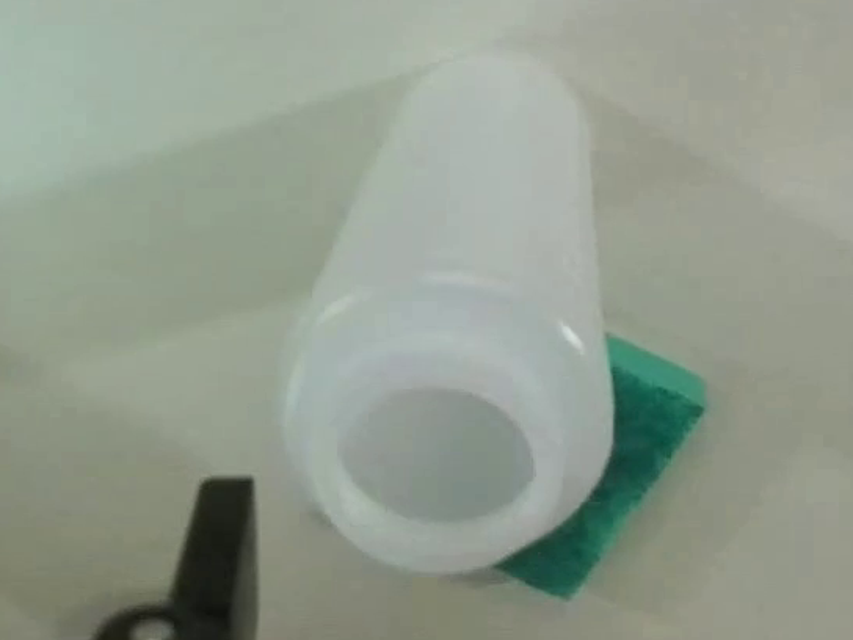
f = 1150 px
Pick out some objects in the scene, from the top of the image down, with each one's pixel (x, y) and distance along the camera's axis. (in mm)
1. green sponge: [657, 402]; 332 mm
2. white plastic bottle: [447, 403]; 178 mm

